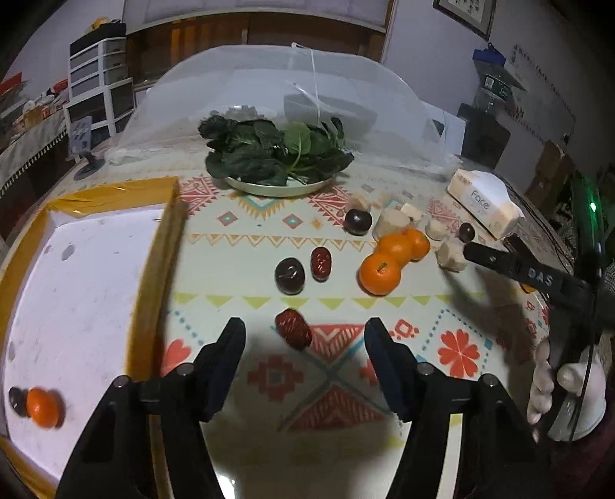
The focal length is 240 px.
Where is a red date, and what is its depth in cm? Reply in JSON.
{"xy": [293, 334], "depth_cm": 16.0}
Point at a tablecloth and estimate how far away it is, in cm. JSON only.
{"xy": [238, 230], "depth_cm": 23.5}
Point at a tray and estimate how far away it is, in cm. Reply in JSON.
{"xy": [157, 245], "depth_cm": 16.0}
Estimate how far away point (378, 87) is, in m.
0.367
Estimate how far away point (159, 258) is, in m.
0.162
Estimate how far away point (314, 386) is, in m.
0.146
